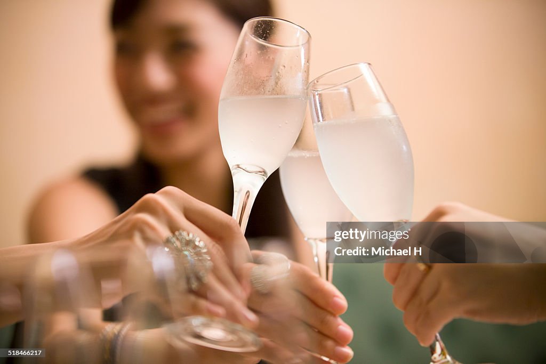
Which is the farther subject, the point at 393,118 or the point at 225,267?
the point at 393,118

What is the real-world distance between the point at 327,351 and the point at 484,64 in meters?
1.47

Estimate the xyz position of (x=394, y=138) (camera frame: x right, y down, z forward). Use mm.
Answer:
(116, -42, 391)

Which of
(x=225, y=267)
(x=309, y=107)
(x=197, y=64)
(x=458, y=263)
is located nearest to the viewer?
(x=225, y=267)

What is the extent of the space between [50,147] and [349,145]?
4.60 ft

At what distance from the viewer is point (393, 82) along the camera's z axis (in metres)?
1.41

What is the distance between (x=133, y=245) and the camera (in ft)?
0.85

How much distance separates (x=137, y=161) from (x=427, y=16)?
1.15 metres

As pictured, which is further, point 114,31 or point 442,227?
point 114,31

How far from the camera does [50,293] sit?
9.0 inches

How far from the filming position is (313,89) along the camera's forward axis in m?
0.42

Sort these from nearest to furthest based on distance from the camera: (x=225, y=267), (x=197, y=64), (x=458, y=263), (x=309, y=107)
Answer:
(x=225, y=267) → (x=458, y=263) → (x=309, y=107) → (x=197, y=64)

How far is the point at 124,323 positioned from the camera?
209mm

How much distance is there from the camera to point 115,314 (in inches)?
8.6

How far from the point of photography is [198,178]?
144cm

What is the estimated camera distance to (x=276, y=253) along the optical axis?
22 cm

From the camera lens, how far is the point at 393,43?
142 cm

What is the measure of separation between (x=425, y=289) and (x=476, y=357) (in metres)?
0.97

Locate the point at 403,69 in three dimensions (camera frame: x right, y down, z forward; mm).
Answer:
(452, -391, 1420)

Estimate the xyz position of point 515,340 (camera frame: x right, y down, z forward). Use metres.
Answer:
(0.67, 0.44, 1.14)

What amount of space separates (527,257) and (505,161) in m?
1.14

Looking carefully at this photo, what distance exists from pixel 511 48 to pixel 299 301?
62.0 inches
